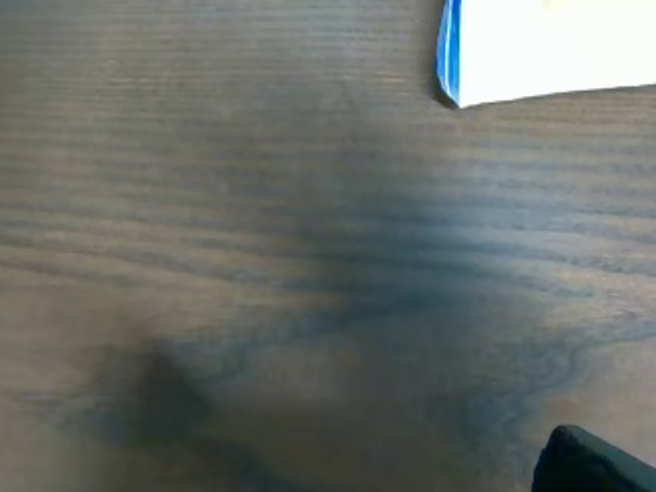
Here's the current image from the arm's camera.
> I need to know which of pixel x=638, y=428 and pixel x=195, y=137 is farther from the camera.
Pixel x=195, y=137.
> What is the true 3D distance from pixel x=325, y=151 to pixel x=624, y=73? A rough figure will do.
91 millimetres.
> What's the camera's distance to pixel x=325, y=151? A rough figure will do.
215 millimetres.
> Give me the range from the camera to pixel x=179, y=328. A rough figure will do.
190 millimetres.
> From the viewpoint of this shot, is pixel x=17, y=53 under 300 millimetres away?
Yes.
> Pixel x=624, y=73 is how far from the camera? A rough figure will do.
210 millimetres.
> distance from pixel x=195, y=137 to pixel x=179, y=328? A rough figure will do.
67 millimetres.
